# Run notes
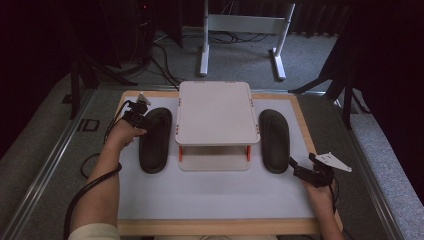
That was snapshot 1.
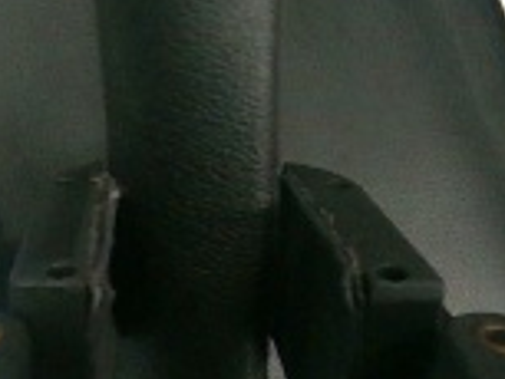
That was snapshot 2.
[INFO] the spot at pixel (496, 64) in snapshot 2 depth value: 167mm.
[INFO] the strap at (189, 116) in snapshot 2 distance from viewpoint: 91mm.
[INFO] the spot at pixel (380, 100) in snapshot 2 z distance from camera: 158mm.
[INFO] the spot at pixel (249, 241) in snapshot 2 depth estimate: 94mm.
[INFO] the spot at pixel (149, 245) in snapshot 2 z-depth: 94mm.
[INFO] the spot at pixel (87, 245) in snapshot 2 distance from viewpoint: 82mm.
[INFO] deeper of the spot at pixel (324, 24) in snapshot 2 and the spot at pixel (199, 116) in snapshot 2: The spot at pixel (324, 24) in snapshot 2.
